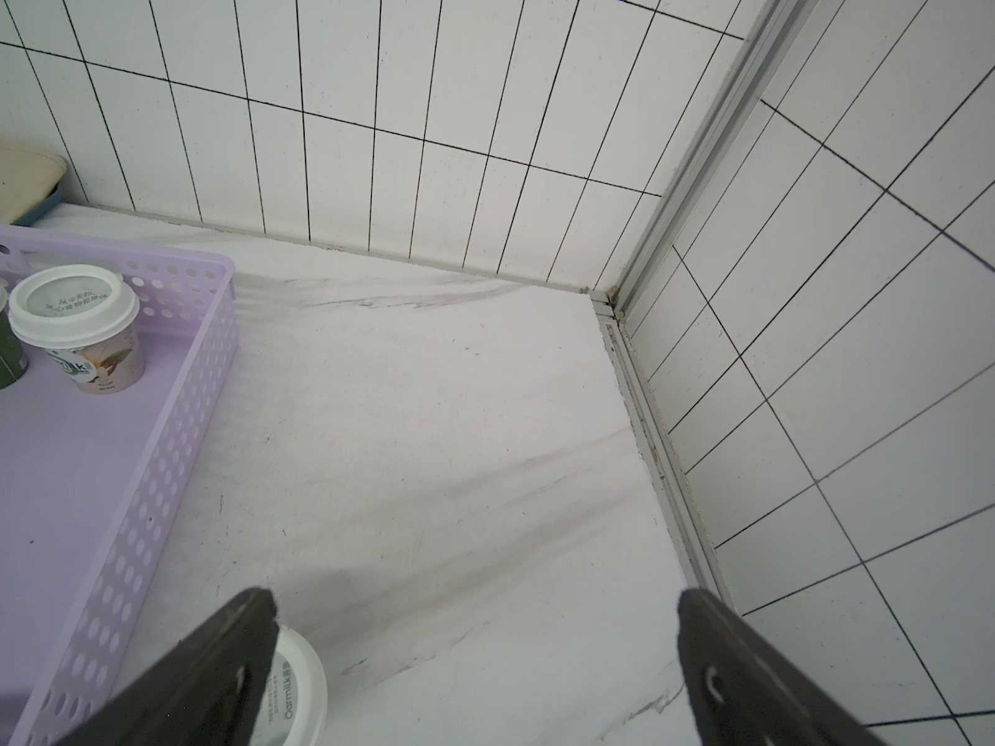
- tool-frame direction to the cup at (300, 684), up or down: down
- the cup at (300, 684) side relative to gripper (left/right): left
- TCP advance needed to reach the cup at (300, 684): 5 centimetres
